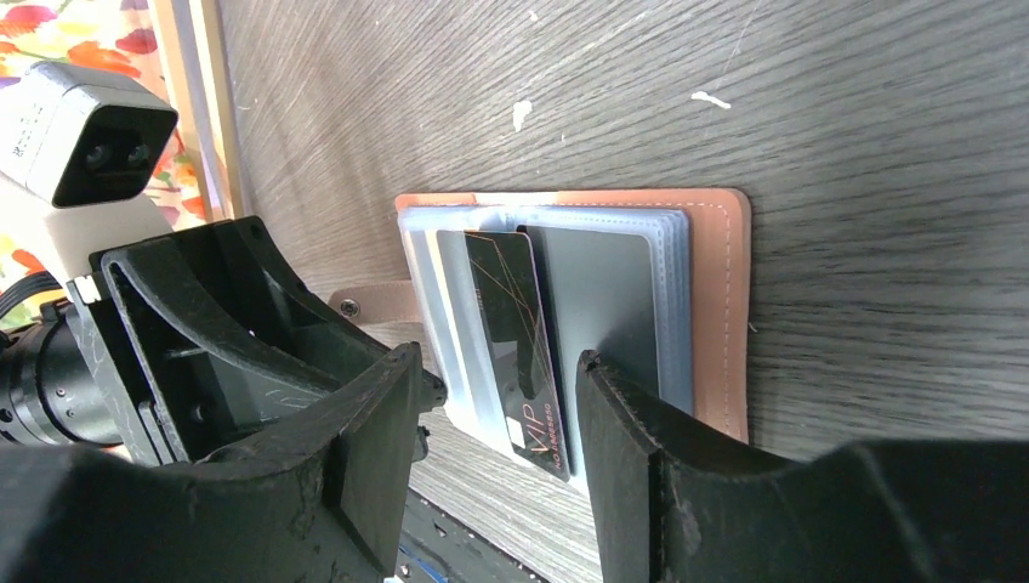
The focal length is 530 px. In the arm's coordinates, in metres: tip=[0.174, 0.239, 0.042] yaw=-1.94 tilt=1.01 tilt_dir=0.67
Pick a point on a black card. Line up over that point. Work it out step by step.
Black card: at (515, 351)
Spot straight below the gripper: (548, 341)
Offset right in the picture ≈ -0.016 m
Offset up in the picture ≈ -0.011 m
Picture right, in the arm's axes = (cos(yaw), sin(yaw)) = (cos(-1.94), sin(-1.94)) = (-0.361, -0.933)
Picture up, in the arm's axes = (-sin(yaw), cos(yaw)) = (0.933, -0.361)
Move = offset right · picture right + offset up · picture up = -0.016 · (-0.361, -0.933) + (-0.011) · (0.933, -0.361) = (-0.004, 0.019) m
Target = tip + move = (0.174, 0.239) + (-0.004, 0.019) = (0.170, 0.258) m
Distance to move = √((-0.004)² + 0.019²) = 0.019 m
Lined up before moving (within 0.02 m)? 0.019 < 0.02, so yes
